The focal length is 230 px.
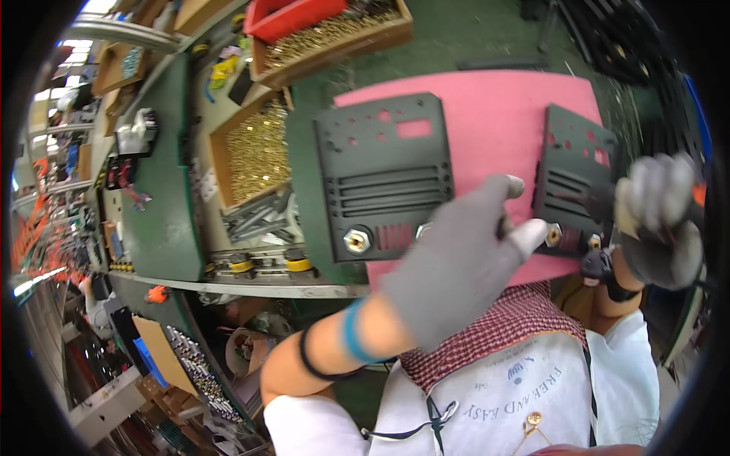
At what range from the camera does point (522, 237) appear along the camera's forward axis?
12.7 centimetres

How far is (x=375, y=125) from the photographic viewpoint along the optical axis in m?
0.251

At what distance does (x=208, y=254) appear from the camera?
437mm

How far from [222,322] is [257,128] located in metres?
0.898

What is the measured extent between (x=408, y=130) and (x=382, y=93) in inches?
2.44

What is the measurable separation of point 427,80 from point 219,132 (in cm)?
38.5

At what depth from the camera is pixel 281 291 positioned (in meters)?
0.356

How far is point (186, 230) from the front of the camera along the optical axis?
0.389 metres

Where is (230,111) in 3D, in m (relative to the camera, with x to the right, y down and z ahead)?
(-0.289, -0.250, 0.396)

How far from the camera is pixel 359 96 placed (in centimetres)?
25.9

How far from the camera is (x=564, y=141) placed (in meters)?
0.192

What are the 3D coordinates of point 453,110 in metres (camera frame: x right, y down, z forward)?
(0.104, -0.138, 0.236)

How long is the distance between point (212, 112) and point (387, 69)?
0.430 metres

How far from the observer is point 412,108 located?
23.6 centimetres

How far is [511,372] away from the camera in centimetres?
16.0

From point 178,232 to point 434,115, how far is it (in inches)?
21.31

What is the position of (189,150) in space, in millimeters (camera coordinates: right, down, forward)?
(-451, -197, 451)
